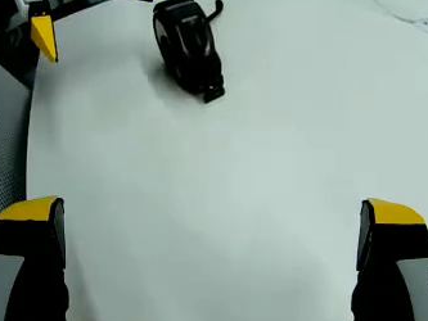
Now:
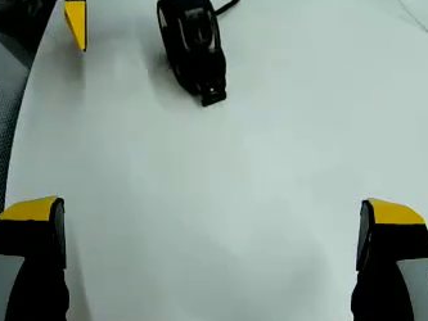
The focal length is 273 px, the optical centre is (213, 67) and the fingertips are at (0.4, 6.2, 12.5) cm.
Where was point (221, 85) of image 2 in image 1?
[219, 82]
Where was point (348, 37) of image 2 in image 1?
[325, 32]
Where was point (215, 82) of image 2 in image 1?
[213, 81]
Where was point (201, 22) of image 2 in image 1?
[197, 28]
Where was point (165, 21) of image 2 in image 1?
[163, 30]
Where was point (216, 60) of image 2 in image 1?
[212, 62]
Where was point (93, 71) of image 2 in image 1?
[94, 82]
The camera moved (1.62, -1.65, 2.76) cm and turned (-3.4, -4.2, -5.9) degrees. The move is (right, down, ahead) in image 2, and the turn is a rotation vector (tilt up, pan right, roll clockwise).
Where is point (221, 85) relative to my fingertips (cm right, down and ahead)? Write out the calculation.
Same point in image 1: (219, 82)
Lens distortion: small
With the camera's turn undone = (219, 82) rotated by (3.4, 4.2, 5.9) degrees = (238, 67)
Shift in y = 67 - 85 = -18 px
Pixels from centre = 67 - 67 = 0 px
Depth = (focal length × move down - pixels from centre × move ahead) / shift = (273 × (-1.65) - 0 × 2.76) / (-18) = (-450.45 - 0) / (-18) = -450.45 / (-18) = 25.0 cm
Right of the camera = (x - centre x) × depth / focal length = (221 - 213) × 25.0 / 273 = 0.7 cm
Down from the camera = (y - centre y) × depth / focal length = (85 - 67) × 25.0 / 273 = 1.6 cm
Offset = (right, down, depth) - fingertips = (0.7, 1.6, 25.0) - (0.4, 6.2, 12.5) = (0.3, -4.6, 12.5) cm
If I closed now, would that point be between the fingertips? no
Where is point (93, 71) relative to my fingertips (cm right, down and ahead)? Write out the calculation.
Same point in image 1: (94, 82)
Lens distortion: small
With the camera's turn undone = (94, 82) rotated by (3.4, 4.2, 5.9) degrees = (117, 55)
Shift in x = 117 - 93 = 24 px
Pixels from centre = 117 - 213 = -96 px
Depth = (focal length × move right - pixels from centre × move ahead) / shift = (273 × 1.62 - (-96) × 2.76) / 24 = (442.26 - (-264.96)) / 24 = 707.22 / 24 = 29.5 cm
Right of the camera ≈ -13.9 cm
Down from the camera ≈ 0.4 cm
Offset = (right, down, depth) - fingertips = (-13.9, 0.4, 29.5) - (0.4, 6.2, 12.5) = (-14.3, -5.8, 17.0) cm
If I closed now, would that point be between the fingertips? no
